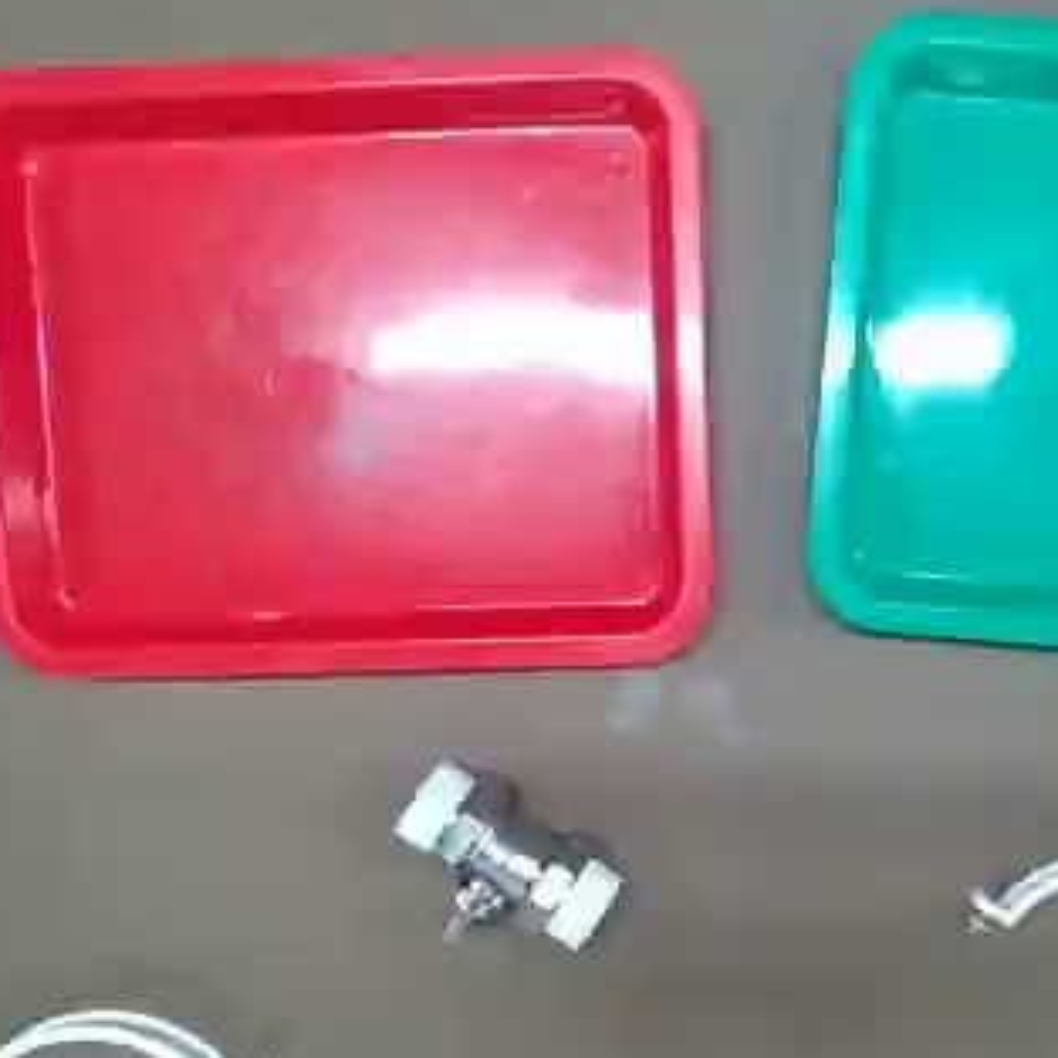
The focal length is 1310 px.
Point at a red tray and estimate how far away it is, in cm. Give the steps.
Position in the image: (332, 339)
Opposite edges: (316, 63), (336, 671)
Size in the image = sqrt((336 - 316)^2 + (671 - 63)^2) = 608 px
Physical size: about 26.2 cm
Depth = focal length * physical size / size in the image = 1310 * 26.2 / 608 = 56.5 cm
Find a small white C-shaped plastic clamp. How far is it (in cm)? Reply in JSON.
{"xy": [995, 914], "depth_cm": 61.9}
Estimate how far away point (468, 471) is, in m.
0.605
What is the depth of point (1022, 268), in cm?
58.7
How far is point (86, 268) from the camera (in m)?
0.595
